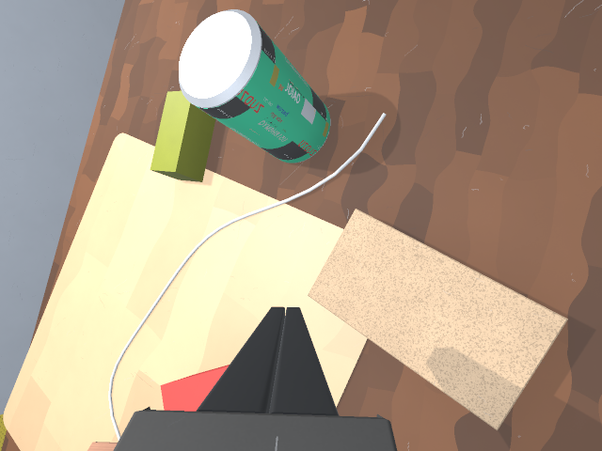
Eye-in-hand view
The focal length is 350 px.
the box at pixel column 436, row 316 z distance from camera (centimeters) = 22
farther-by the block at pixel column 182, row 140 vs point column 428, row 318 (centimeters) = 11
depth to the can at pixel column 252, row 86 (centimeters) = 21
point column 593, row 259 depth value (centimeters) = 22
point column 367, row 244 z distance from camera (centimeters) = 25
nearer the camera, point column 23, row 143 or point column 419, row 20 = point column 419, row 20
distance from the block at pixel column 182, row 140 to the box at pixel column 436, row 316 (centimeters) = 27
